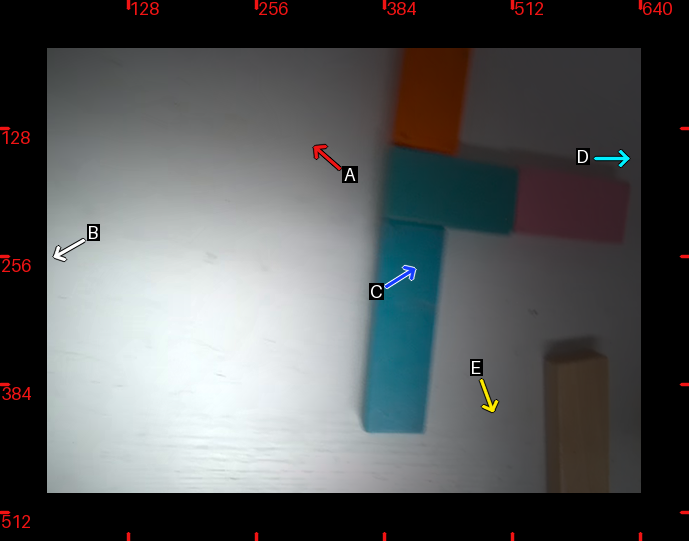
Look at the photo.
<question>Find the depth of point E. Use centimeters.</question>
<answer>23.1</answer>
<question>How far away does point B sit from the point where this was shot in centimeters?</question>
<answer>20.8</answer>
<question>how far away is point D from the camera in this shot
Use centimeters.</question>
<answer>22.9</answer>
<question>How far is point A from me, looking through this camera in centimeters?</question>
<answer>21.5</answer>
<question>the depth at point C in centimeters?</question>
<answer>20.9</answer>
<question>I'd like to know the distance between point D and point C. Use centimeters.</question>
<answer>12.8</answer>
